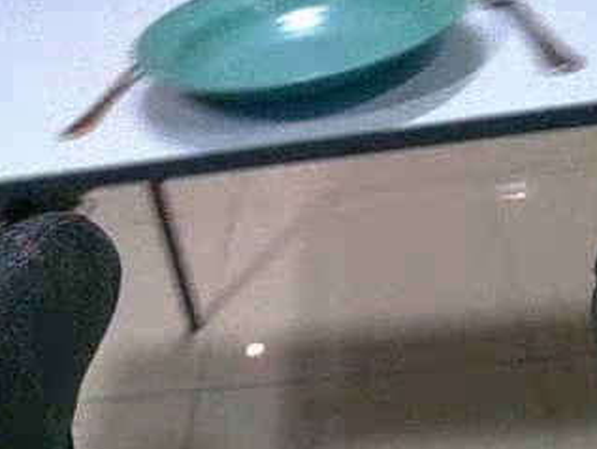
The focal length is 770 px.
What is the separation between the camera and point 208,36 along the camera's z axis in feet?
1.88

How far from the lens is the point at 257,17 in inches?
23.16

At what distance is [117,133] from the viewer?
0.51 metres

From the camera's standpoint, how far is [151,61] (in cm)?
51.9

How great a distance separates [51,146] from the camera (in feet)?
1.69

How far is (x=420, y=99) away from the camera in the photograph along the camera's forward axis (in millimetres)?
474

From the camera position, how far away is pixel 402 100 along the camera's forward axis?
1.555 feet

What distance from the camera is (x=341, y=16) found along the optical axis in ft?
1.89

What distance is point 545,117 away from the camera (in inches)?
17.38
